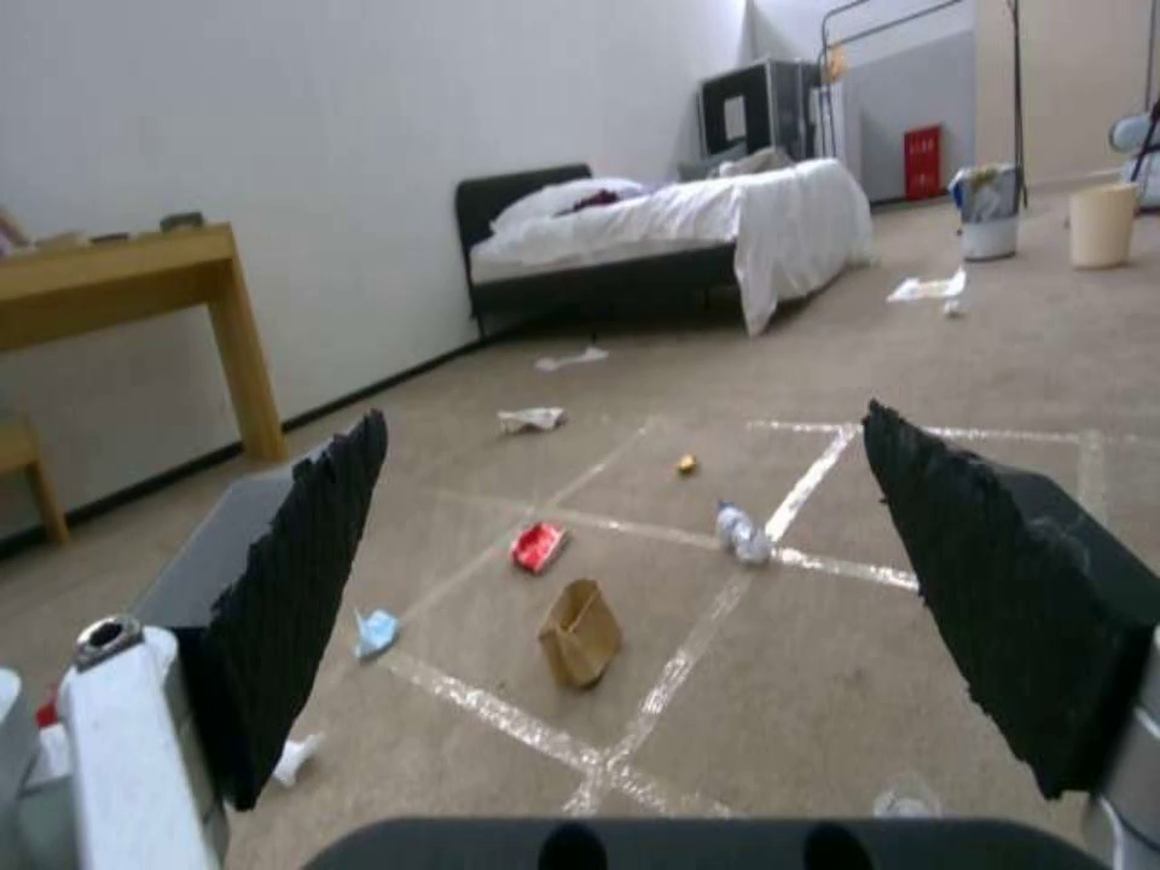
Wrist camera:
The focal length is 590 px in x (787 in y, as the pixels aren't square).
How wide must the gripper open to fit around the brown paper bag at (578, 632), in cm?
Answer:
Maybe 12.5 centimeters.
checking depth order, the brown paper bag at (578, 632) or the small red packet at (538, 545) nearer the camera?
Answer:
It looks like the brown paper bag is nearer.
